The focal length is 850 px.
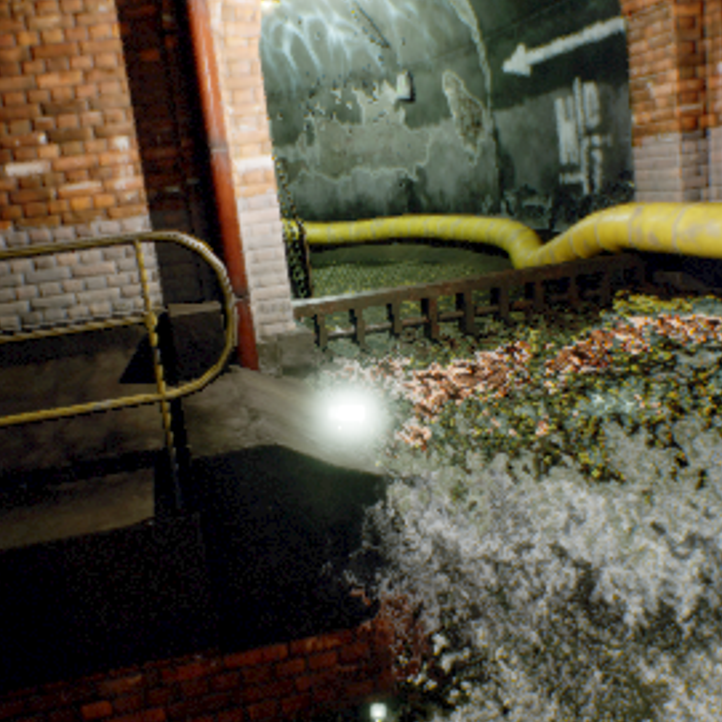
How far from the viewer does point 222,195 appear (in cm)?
565

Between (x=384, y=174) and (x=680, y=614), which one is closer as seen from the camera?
(x=680, y=614)

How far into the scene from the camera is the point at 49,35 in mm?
5531

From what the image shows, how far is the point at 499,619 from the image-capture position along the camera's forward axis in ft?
14.9

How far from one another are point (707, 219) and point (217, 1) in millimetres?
3754

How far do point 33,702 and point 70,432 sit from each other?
63.3 inches

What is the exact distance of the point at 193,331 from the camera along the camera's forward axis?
5520mm

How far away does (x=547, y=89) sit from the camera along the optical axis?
10.2 meters

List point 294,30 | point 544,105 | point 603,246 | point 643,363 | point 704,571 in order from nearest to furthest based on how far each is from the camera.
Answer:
point 704,571 → point 643,363 → point 603,246 → point 544,105 → point 294,30

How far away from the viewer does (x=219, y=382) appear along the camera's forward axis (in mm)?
5400

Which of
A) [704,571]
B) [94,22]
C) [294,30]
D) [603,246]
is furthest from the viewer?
[294,30]

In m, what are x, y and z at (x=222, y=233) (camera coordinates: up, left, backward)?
(0.87, 0.95, -5.70)

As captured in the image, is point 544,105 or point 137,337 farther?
point 544,105

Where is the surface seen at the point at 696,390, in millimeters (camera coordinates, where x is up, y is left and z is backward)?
(-187, -2203, -5758)

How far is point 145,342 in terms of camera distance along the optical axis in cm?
595

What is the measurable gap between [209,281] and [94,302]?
817 mm

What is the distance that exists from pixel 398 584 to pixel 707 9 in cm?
512

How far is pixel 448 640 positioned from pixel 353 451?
111 cm

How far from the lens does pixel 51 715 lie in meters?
4.05

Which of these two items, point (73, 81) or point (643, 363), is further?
point (643, 363)

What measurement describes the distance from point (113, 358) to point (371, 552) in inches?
100

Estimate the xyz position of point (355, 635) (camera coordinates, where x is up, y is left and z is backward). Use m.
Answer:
(-1.39, 0.04, -4.36)

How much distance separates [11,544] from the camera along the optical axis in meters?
3.83
